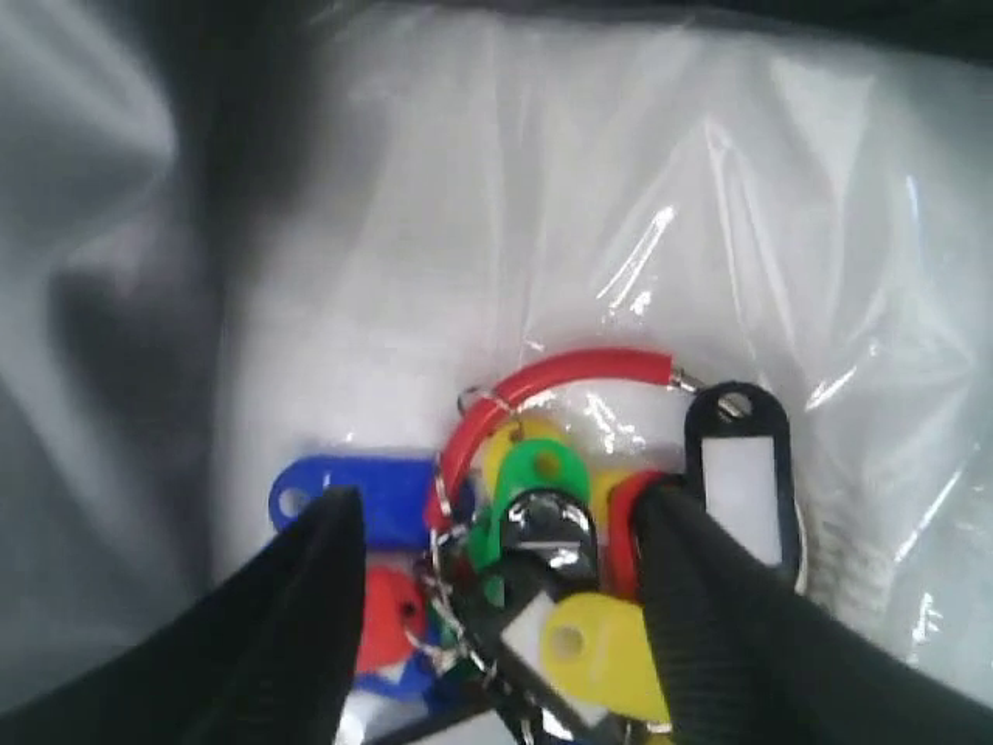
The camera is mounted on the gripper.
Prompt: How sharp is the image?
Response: It's somewhat soft and blurry, with bright glare on the shiny plastic.

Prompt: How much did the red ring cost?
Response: The photo can't tell.

Prompt: Please tell me the depth of the key tags at [543, 498] as seen from the camera. I need it in cm. Answer in JSON.
Response: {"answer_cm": 16.4}

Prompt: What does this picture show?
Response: A dark two-fingered gripper reaches toward a bunch of colourful plastic key tags on a red ring, in or on clear plastic packaging.

Prompt: What's the lateral misalignment of the key tags at [543, 498] relative to the jaws (cm)? Answer in JSON. Positive means right.
Response: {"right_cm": 0.9}

